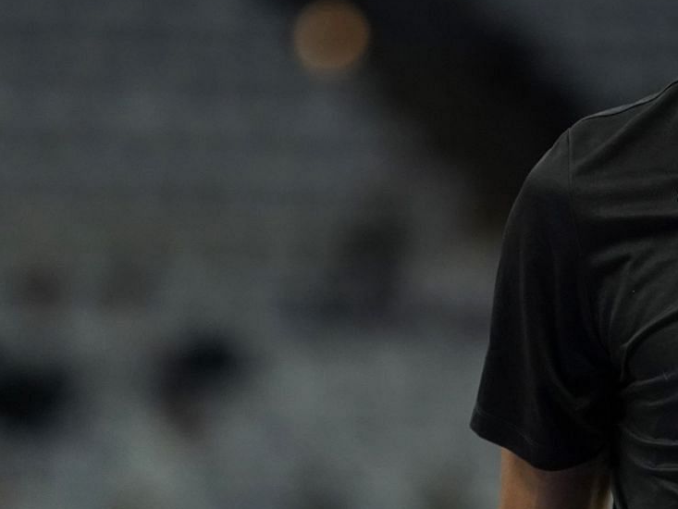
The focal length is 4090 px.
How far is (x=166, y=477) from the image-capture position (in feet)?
52.8

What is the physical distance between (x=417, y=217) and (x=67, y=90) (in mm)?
2433

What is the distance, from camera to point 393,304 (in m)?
19.2

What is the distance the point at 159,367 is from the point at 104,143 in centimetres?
389

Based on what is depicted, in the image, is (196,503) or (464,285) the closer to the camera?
(196,503)

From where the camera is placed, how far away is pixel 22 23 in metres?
22.7

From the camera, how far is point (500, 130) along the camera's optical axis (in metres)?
22.0

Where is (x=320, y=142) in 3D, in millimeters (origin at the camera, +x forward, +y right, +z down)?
(21985, -99, -604)

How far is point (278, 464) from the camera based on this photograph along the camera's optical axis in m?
16.9

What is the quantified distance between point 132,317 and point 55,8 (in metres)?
4.79

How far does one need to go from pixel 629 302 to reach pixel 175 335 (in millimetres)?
15213

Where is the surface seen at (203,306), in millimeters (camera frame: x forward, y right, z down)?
(19227, -634, 245)

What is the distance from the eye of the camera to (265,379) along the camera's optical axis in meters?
18.0

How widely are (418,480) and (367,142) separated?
5677 millimetres

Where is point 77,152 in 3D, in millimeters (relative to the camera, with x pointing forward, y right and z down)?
(21263, -1359, -531)

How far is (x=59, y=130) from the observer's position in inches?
844

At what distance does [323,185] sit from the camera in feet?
70.4

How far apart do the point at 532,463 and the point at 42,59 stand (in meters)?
19.1

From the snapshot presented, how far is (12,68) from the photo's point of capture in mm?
22031

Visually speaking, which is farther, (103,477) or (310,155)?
(310,155)
